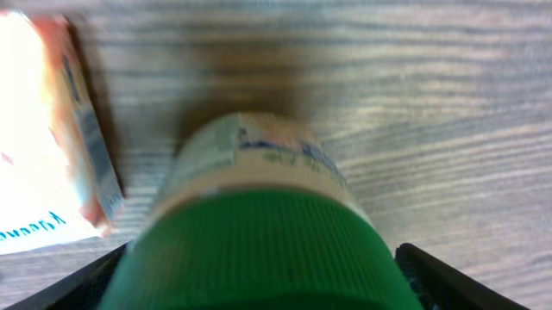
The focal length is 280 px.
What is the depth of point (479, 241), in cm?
15.3
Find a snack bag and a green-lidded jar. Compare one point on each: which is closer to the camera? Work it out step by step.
Snack bag: pixel (60, 189), depth: about 9.1 cm
Green-lidded jar: pixel (260, 240), depth: about 5.5 cm
Comparison: 5.5 < 9.1
Closer: green-lidded jar
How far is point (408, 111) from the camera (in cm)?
11.8
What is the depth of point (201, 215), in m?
0.063
